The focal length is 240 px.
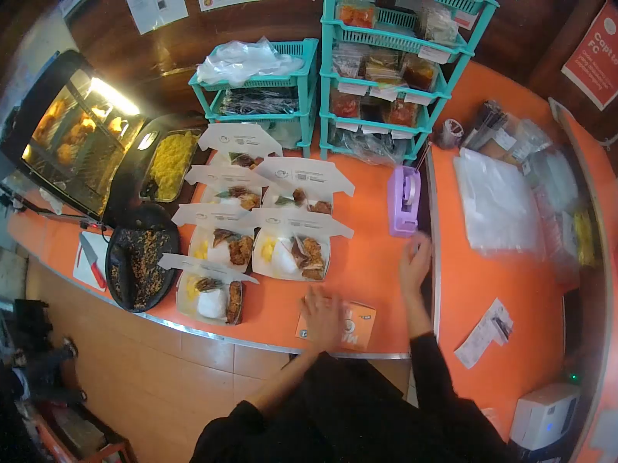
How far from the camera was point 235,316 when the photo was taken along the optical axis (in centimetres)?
57.1

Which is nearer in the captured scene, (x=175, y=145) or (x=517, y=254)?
(x=517, y=254)

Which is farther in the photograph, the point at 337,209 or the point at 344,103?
the point at 337,209

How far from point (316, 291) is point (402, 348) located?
324 millimetres

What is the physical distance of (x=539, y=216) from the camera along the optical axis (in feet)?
1.731

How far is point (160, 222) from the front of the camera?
0.677 meters

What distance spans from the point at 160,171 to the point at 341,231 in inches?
26.59

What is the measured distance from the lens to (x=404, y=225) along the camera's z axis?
0.590m

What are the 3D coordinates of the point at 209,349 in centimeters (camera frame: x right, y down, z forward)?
(-64.8, 72.4, 127.1)

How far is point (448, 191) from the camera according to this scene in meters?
0.597

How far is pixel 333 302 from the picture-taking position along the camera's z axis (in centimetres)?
52.8

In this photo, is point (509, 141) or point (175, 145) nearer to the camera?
point (509, 141)

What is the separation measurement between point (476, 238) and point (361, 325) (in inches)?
15.57

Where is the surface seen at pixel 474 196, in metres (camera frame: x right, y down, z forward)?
(0.463, -0.106, 0.550)

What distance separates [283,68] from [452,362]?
2.798ft

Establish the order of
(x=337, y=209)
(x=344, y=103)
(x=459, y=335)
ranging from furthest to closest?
(x=337, y=209) → (x=344, y=103) → (x=459, y=335)

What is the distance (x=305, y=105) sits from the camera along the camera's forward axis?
0.543 metres

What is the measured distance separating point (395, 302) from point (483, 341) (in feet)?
0.930

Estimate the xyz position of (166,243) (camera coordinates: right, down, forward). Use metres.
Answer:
(-0.443, 0.034, 0.641)

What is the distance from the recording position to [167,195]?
0.716 m

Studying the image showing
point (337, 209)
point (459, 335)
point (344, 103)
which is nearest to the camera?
point (459, 335)

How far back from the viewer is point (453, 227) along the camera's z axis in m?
0.557

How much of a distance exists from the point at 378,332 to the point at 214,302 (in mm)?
464
